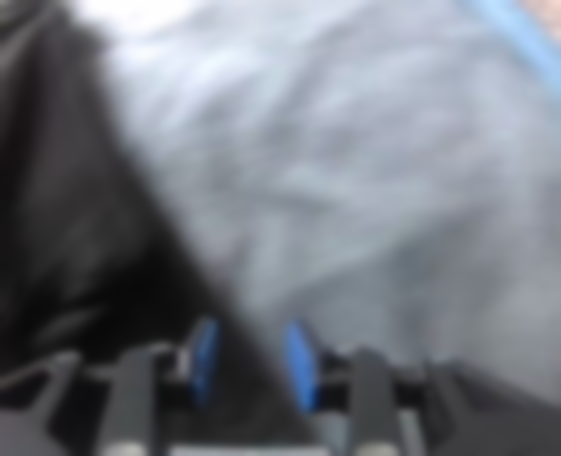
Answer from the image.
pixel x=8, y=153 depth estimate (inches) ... 12
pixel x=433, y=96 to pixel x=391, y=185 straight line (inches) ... 3
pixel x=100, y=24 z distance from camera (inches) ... 13
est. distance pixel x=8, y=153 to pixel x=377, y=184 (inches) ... 11
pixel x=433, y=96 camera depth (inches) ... 9
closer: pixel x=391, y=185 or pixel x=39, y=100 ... pixel x=391, y=185
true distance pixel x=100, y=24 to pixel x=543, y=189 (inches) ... 15
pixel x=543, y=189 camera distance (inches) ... 8
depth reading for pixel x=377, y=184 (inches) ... 9
